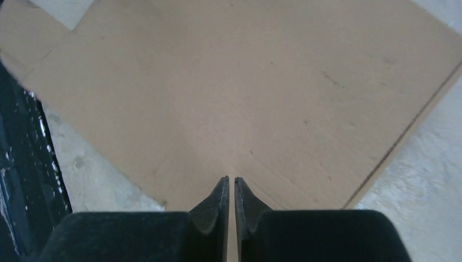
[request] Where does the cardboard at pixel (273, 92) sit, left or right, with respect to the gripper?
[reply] Right.
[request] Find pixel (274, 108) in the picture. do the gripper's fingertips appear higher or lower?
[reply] Lower.
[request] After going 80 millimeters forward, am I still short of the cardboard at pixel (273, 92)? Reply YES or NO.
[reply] NO.
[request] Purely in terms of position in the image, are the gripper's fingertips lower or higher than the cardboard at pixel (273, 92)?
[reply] Lower.
